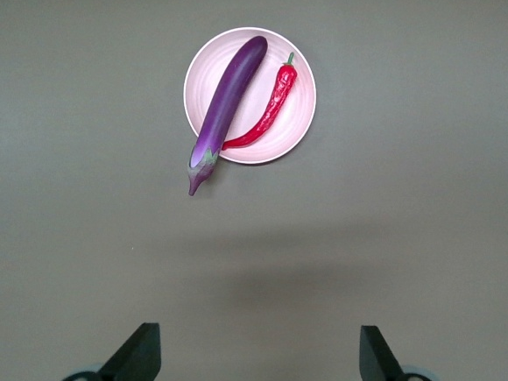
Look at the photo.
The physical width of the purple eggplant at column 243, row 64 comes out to 1.5 in.
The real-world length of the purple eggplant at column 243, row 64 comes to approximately 9.2 in.
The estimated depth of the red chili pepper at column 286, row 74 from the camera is 19.8 in.
